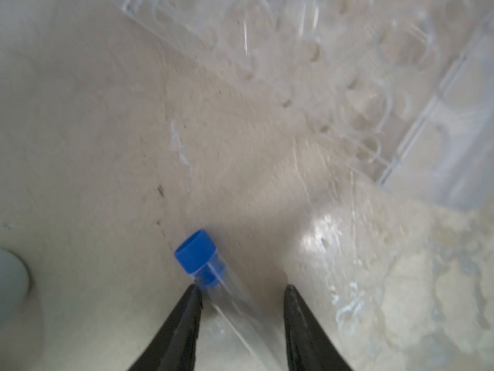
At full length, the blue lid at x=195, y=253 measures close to 0.9 inches.
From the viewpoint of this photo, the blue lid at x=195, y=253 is 3.5 inches away.
